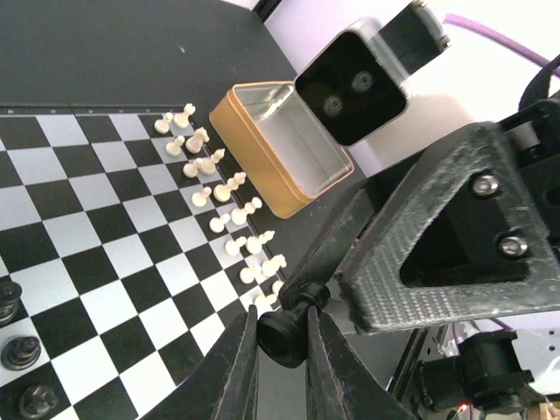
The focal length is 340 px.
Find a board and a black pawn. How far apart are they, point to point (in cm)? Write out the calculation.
Board: pixel (133, 288), depth ~ 27.5 cm
Black pawn: pixel (22, 352), depth ~ 19.8 cm
Gap in the image plane ~ 3.8 cm
Depth gap = 27.5 - 19.8 = 7.7 cm
Straight-line distance = sqrt(gap in the image plane**2 + depth gap**2) = sqrt(3.8**2 + 7.7**2) = 8.6 cm
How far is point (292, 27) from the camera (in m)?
0.79
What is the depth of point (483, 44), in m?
0.61
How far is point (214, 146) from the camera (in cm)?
44.6
